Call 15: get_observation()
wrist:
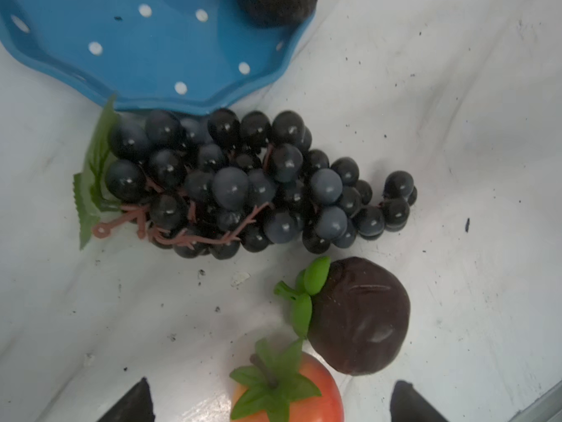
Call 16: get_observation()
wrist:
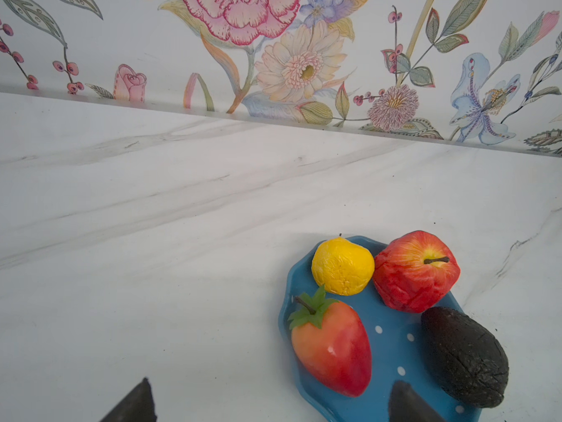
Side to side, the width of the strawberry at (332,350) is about 2 inches.
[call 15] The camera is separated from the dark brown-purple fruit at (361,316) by 5 inches.
